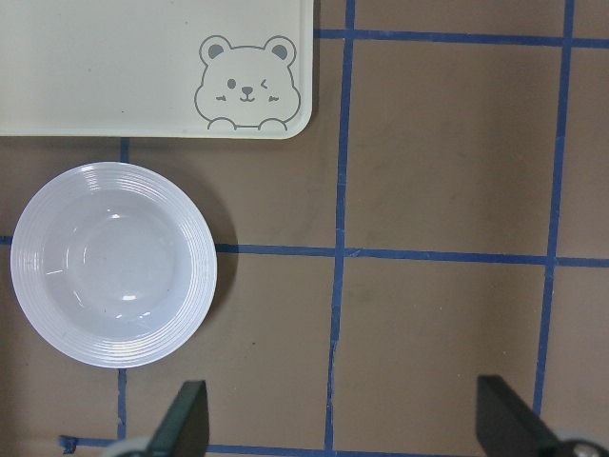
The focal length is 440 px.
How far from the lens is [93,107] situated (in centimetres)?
48.8

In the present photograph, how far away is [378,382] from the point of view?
51.2 cm

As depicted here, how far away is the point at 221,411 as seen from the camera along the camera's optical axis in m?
0.519

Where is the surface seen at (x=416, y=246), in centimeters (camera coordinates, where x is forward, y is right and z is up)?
(49.8, 12.3, -2.0)

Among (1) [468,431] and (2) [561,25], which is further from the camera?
(1) [468,431]

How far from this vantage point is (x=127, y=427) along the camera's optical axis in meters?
0.523

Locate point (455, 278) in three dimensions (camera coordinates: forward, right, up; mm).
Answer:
(500, 168, -56)

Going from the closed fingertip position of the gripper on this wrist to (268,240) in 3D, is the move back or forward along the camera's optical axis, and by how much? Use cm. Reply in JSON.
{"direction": "forward", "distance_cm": 34.0}

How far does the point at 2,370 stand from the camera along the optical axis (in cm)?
52.0

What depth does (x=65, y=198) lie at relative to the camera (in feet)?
1.544

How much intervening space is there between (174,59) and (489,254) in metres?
0.409

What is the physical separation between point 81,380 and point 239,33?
436 mm

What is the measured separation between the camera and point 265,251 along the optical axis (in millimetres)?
501

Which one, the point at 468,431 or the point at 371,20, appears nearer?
the point at 371,20

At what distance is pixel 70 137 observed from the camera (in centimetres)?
49.4

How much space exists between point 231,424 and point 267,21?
0.457 meters

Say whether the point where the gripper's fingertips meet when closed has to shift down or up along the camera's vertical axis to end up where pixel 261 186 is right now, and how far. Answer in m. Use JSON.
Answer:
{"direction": "up", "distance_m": 0.105}

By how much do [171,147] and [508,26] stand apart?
0.389m

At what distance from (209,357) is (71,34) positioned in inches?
15.38

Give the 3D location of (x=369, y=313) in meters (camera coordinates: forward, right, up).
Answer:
(0.505, 0.072, -0.097)

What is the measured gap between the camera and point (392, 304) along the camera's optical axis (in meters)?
0.504

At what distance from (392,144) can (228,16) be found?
0.736 ft

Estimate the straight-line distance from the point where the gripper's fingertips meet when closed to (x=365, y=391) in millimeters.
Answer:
381

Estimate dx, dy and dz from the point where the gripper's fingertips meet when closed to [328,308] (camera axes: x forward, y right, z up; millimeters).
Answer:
(346, 14, -34)

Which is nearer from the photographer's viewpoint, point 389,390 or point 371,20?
point 371,20
